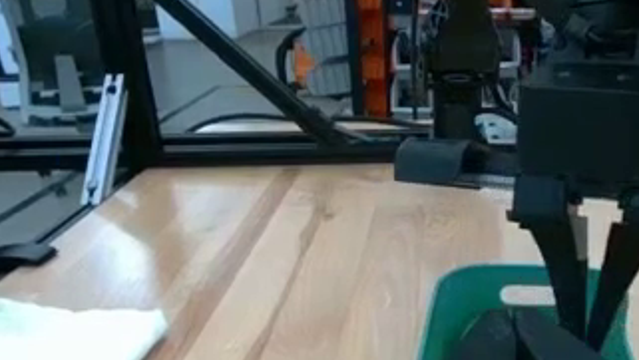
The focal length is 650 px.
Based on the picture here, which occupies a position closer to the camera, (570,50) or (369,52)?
(570,50)

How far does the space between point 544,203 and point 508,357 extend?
0.193 meters

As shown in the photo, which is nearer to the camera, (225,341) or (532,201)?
(532,201)

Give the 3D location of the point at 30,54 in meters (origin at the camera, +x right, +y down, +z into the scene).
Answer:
(-1.272, -0.557, 3.253)

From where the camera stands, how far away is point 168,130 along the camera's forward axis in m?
0.848

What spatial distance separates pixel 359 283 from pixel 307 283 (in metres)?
0.039

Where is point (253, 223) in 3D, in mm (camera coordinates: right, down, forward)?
(-56, 40, 602)

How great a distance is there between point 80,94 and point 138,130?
2.445 m

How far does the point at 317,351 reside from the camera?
0.400m

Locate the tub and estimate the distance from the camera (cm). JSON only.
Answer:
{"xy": [492, 291], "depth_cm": 34.8}

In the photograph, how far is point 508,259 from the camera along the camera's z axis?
1.586ft

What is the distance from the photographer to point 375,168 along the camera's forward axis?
2.341 ft

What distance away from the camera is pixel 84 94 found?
9.982 feet

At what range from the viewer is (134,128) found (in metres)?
0.756

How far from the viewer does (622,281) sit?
25.2cm

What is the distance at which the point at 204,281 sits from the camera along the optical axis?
50.7 cm

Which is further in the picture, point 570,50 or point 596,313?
point 596,313

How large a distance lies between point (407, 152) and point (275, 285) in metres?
0.228
